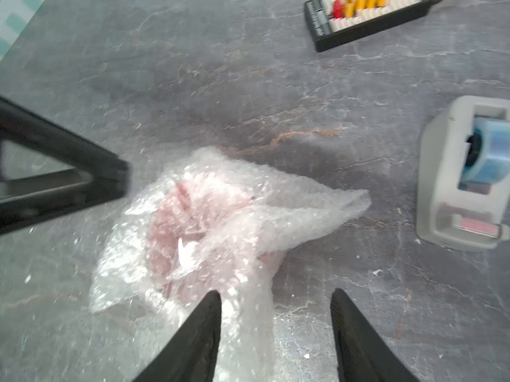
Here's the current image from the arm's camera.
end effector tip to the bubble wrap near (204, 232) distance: 7.8 centimeters
